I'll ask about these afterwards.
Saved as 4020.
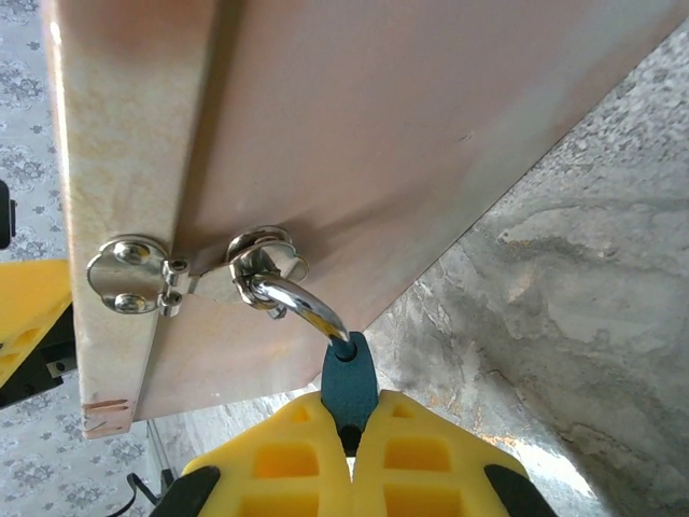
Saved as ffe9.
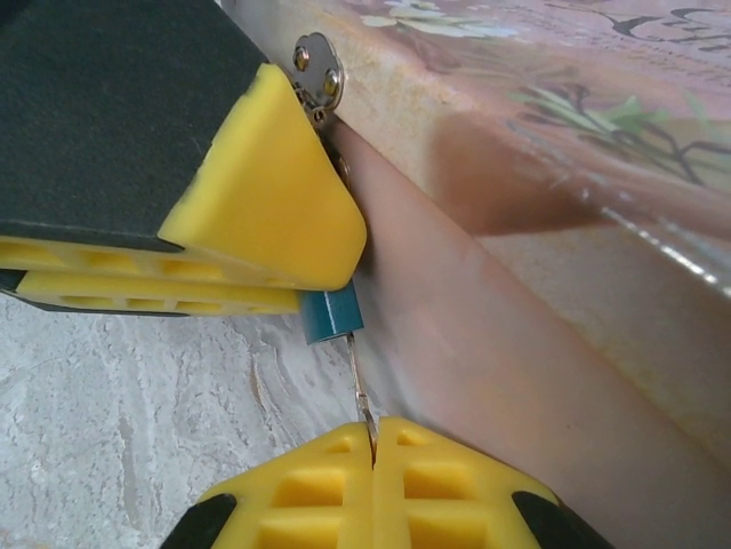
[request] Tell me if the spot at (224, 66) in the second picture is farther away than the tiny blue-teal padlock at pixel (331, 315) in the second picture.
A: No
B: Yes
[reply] A
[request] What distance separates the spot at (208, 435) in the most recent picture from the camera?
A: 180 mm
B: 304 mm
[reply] A
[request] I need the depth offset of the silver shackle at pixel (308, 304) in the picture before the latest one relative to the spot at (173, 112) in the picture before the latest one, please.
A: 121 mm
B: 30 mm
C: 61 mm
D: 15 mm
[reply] B
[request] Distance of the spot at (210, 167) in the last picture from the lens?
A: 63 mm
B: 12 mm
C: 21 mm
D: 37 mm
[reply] A
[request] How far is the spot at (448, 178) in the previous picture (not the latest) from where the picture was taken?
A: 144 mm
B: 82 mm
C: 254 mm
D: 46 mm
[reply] B
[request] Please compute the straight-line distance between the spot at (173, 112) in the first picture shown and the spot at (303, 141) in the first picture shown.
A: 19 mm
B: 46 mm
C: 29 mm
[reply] A
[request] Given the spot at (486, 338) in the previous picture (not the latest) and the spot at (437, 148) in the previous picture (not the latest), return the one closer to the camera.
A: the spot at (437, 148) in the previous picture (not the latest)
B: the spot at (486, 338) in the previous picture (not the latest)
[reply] A
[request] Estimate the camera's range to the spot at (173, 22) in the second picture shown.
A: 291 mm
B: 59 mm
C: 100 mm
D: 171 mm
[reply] B
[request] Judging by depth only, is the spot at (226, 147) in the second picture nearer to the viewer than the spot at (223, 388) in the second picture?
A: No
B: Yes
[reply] B
